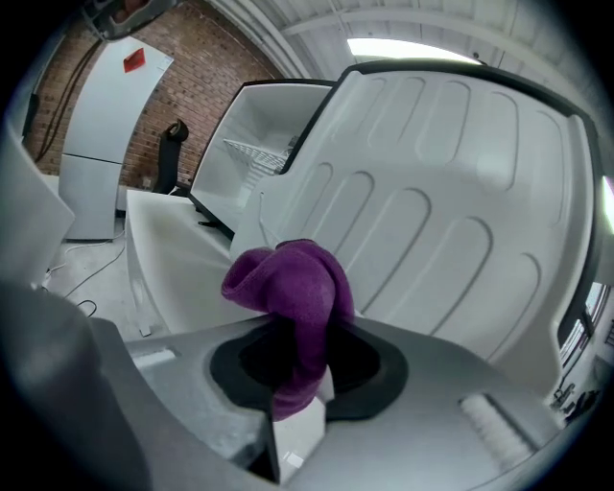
Q1. Of the two, the purple cloth and point (x=181, y=319), which is closest to the camera? Return JSON.
A1. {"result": "purple cloth"}

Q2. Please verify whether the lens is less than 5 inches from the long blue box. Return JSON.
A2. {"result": null}

Q3. i need the depth for point (x=436, y=213)
I need it in inches. Return JSON.
A3. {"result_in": 3.8}

